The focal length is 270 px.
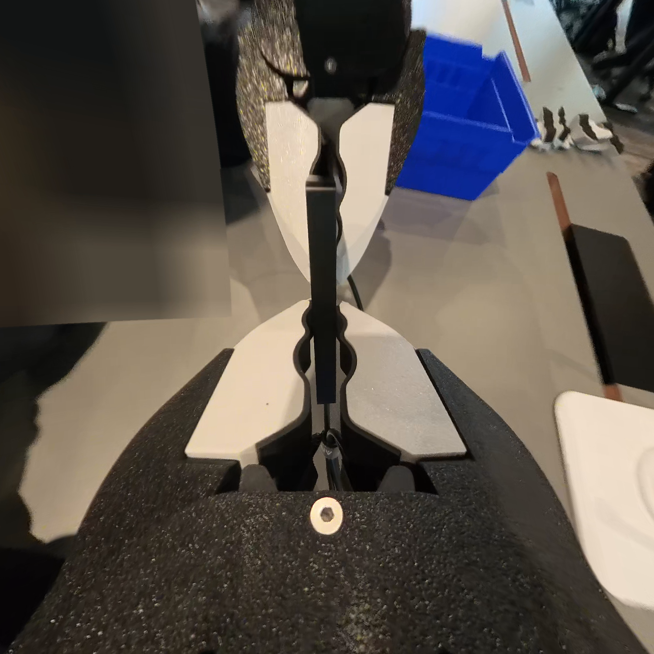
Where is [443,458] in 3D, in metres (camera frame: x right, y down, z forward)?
(0.026, 0.030, 0.062)

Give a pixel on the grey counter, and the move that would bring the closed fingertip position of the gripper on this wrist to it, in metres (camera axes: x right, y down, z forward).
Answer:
[460,283], offset (0.166, -0.044, 0.198)

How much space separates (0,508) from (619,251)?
741 millimetres

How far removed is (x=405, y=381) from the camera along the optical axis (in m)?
0.081

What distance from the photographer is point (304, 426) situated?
70 mm

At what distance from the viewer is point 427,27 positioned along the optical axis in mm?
650

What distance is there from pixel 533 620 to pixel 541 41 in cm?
118.4

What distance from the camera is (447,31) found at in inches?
25.85

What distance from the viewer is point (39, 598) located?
6.52 inches

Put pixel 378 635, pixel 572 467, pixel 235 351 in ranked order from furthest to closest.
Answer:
pixel 572 467, pixel 235 351, pixel 378 635

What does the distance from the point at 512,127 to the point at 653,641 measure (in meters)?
0.526

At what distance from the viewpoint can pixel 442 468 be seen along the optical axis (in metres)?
0.060

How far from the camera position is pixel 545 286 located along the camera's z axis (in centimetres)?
35.9

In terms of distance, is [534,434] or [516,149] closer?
[534,434]

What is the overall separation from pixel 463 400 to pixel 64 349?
31.6 centimetres

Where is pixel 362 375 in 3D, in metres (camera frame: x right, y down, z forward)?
(0.011, 0.015, 0.084)

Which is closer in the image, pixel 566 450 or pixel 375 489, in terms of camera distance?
pixel 375 489

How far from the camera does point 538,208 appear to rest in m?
0.428
